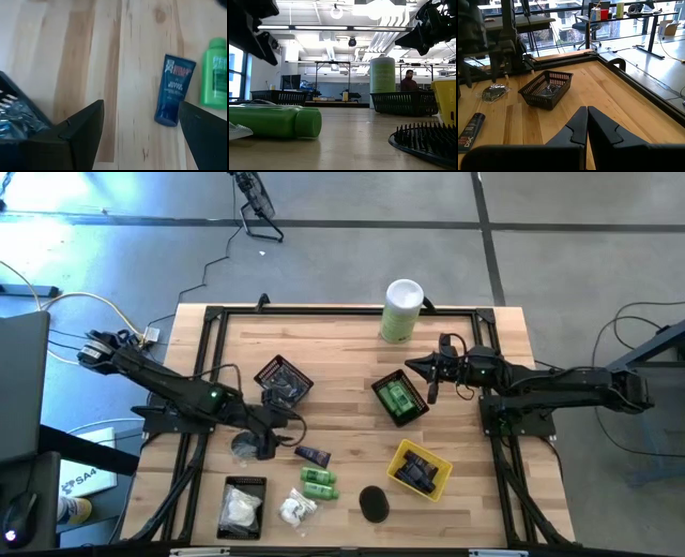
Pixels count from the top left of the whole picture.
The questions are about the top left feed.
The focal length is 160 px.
- How far off are the gripper fingertips from the navy tube @ <174, 89>? Answer in mm. Digits only.
= 105
